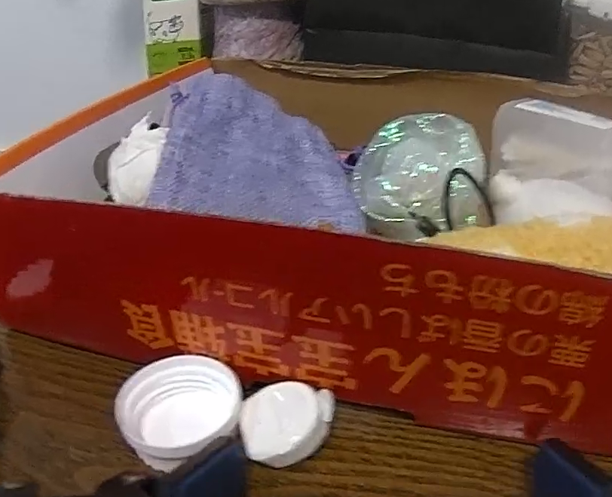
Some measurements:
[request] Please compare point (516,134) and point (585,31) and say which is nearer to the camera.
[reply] point (516,134)
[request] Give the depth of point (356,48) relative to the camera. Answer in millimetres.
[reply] 555mm
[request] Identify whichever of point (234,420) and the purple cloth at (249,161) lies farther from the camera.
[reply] the purple cloth at (249,161)
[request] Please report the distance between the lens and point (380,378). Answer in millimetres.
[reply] 168mm
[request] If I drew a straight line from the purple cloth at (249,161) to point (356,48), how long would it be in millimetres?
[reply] 355mm
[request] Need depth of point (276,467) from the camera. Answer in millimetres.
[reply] 166mm
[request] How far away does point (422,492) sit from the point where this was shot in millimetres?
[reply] 155mm
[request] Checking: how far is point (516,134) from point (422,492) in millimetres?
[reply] 208mm
